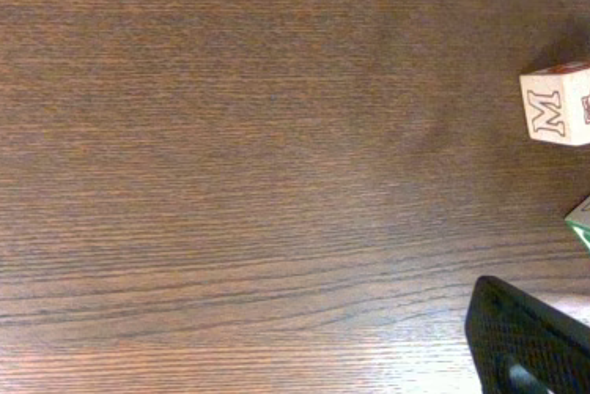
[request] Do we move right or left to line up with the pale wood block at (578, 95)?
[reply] I'd say right.
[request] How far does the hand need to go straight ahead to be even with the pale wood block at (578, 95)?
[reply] Roughly 120 millimeters ahead of the tips.
